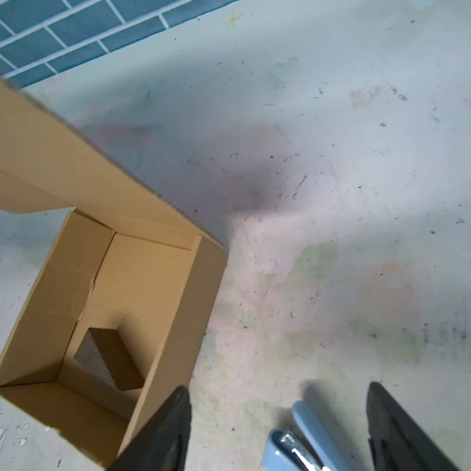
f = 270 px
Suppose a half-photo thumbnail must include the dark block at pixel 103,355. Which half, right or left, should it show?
left
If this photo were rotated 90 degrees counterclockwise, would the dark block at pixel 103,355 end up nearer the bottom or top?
bottom
